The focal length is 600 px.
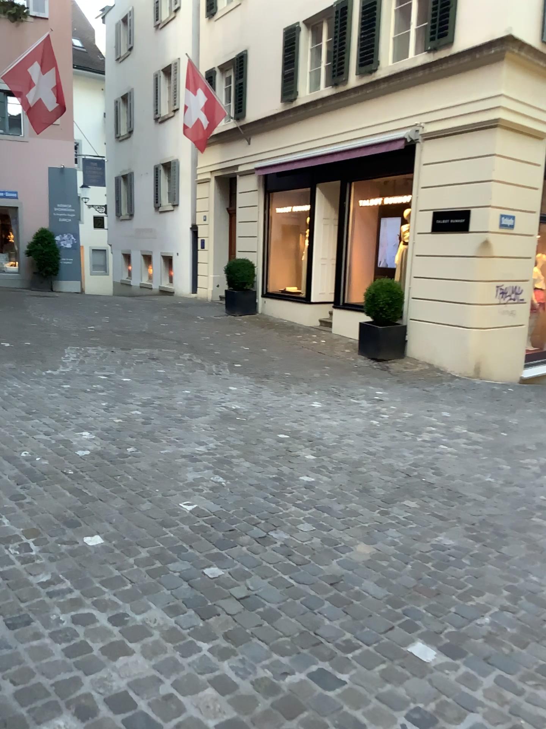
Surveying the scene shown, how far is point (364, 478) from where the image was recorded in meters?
4.19

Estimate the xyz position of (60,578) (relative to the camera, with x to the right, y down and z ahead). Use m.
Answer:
(-0.85, 0.89, 2.43)

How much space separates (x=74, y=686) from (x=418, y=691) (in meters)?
1.09

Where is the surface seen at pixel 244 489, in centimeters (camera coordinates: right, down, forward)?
(-17, 81, 368)

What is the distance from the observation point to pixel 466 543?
324cm

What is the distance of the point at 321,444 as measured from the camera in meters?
4.92

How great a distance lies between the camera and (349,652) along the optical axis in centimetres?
216

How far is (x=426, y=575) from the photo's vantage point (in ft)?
9.26

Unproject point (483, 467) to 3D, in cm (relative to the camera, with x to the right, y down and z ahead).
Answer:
(167, 87, 476)

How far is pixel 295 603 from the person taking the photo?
2441mm

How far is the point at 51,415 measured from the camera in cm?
485

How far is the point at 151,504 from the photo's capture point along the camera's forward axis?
327 cm

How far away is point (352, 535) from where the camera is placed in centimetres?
319

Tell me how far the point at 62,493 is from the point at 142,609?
125cm

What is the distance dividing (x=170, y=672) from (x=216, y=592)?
531 millimetres

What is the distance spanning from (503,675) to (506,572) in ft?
2.90
